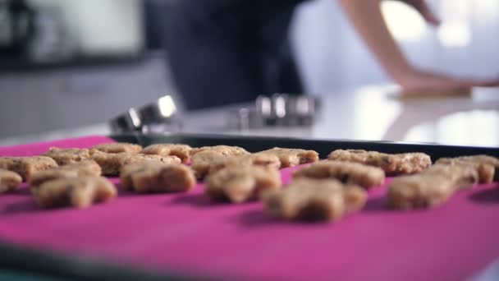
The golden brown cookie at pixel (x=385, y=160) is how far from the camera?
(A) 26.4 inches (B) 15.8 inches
A
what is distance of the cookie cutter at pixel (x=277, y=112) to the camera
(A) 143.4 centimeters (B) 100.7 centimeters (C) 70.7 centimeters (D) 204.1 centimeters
B
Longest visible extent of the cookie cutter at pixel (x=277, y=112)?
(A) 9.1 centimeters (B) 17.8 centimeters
A
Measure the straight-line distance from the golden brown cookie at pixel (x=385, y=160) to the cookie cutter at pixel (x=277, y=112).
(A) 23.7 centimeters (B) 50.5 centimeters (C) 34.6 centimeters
C
